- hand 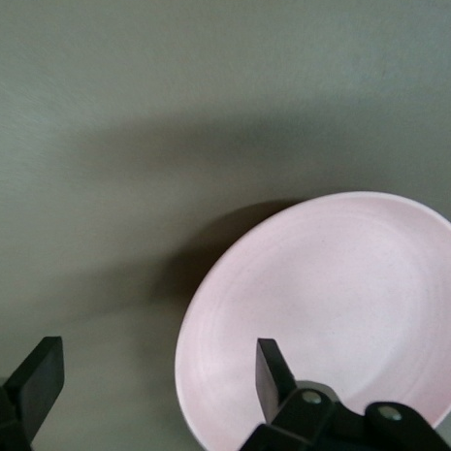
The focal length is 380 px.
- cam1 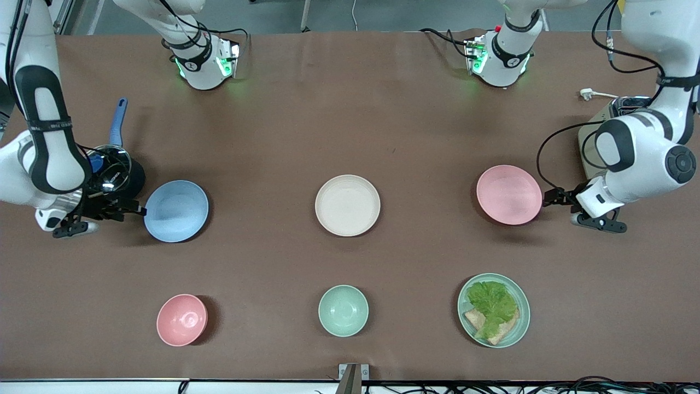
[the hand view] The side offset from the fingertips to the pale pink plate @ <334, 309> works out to 110 mm to the right.
